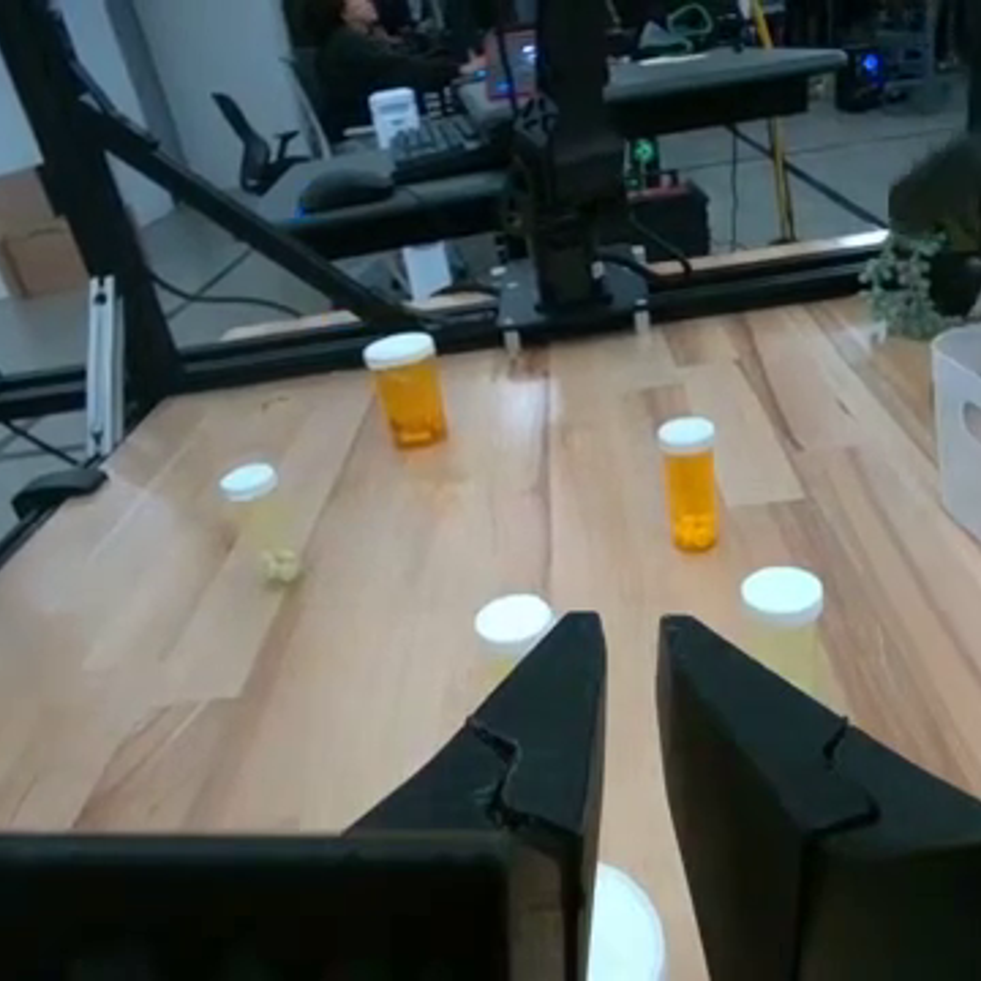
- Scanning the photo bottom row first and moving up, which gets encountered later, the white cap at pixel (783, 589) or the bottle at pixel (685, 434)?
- the bottle
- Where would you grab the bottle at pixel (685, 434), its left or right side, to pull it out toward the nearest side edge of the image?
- right
